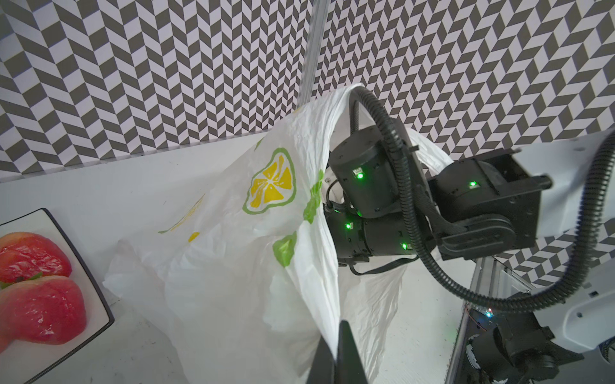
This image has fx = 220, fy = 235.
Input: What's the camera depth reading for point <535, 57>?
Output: Point <535, 57> sits about 42 centimetres away.
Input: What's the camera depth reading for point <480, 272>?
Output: Point <480, 272> sits about 55 centimetres away.
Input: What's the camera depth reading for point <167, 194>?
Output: Point <167, 194> sits about 41 centimetres away.
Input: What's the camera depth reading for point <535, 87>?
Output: Point <535, 87> sits about 44 centimetres away.
